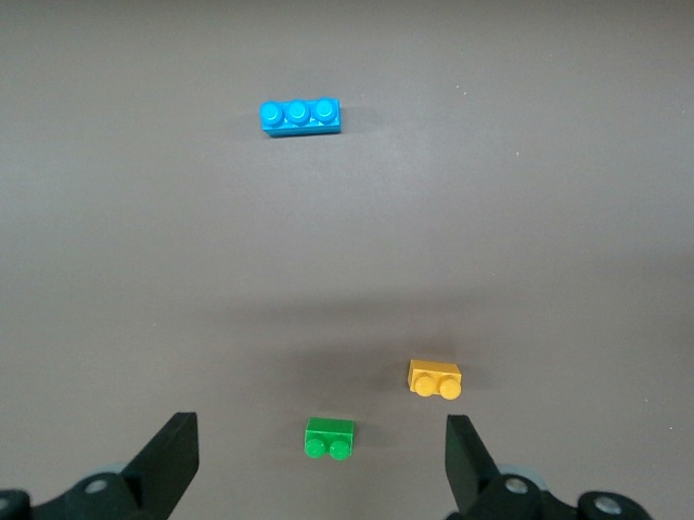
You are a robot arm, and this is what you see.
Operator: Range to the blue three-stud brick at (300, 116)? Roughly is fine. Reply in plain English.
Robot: Depth: 48 centimeters.
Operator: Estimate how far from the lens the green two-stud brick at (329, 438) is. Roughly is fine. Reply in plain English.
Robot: Around 55 centimeters.
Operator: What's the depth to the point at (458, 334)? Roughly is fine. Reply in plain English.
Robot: Approximately 56 centimeters.
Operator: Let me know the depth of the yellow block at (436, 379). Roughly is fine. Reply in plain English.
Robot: Maybe 53 centimeters.
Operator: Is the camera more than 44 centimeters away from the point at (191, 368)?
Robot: yes
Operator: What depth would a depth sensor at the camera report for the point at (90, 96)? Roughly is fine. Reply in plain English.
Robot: Maybe 53 centimeters.
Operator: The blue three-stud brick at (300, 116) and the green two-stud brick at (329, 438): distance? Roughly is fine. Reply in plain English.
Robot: 41 centimeters or so.
